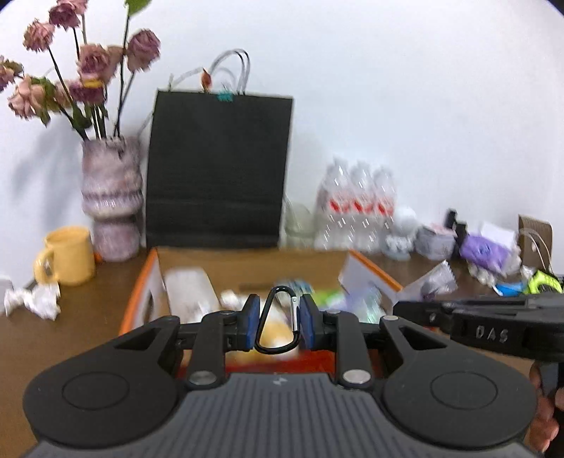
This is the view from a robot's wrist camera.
Query: Tell me if the surface at (417, 87) is nearer to the camera than 340 mm. (Y/N)
Result: N
Query: Tell me if the surface at (421, 334) is nearer to the camera than 200 mm. (Y/N)
Result: Y
Query: Tell me if the surface at (233, 73) is nearer to the camera than 990 mm. (Y/N)
Result: Y
